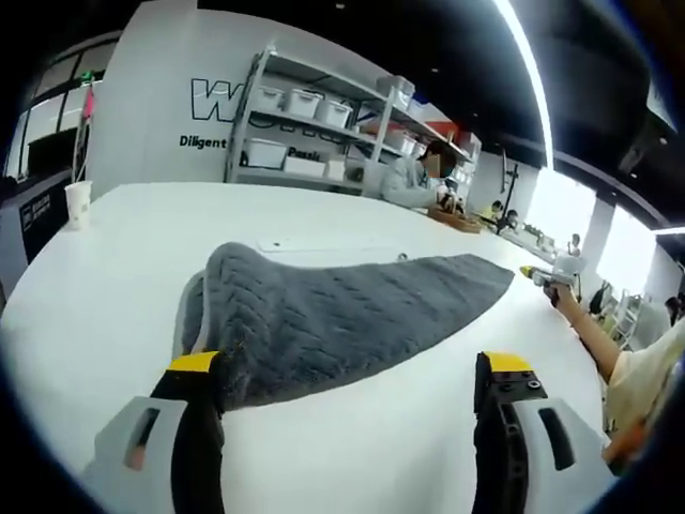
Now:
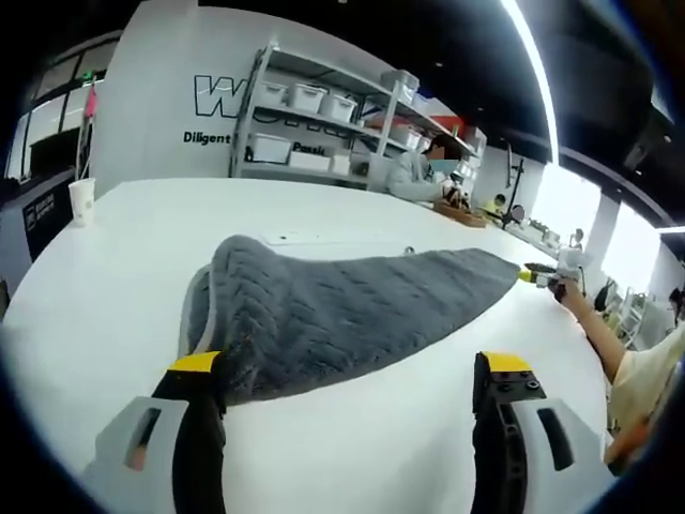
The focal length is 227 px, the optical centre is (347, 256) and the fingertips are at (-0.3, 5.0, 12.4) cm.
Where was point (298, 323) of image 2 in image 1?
[290, 330]
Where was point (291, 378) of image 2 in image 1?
[283, 384]
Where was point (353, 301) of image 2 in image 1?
[346, 308]
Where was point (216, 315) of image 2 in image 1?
[210, 321]
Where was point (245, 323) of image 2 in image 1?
[238, 330]
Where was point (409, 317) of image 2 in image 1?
[401, 324]
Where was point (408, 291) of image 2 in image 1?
[400, 298]
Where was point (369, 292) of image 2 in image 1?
[362, 299]
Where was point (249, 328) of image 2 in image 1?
[242, 334]
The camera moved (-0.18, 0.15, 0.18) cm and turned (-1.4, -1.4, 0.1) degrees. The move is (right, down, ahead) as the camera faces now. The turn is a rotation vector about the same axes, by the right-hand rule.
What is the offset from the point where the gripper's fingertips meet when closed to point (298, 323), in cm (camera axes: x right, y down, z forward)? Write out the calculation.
In image 1: (290, 330)
Lens distortion: small
Without the rotation = (290, 330) rotated by (1.4, 1.4, -0.1) degrees = (296, 324)
Shift in x = 296 − 298 = -2 px, too small to triangulate
Depth ≈ 17.1 cm
Right of the camera ≈ -3.9 cm
Down from the camera ≈ 5.3 cm
Offset = (right, down, depth) − fingertips = (-3.9, 5.3, 17.1) − (-0.3, 5.0, 12.4) = (-3.6, 0.3, 4.7) cm
Between the fingers? no
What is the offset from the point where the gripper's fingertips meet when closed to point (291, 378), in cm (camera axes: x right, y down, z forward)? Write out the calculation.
In image 1: (283, 384)
Lens distortion: too large to triangulate
Depth ≈ 13.3 cm
Right of the camera ≈ -3.7 cm
Down from the camera ≈ 8.1 cm
Offset = (right, down, depth) − fingertips = (-3.7, 8.1, 13.3) − (-0.3, 5.0, 12.4) = (-3.4, 3.1, 0.9) cm
Between the fingers? no
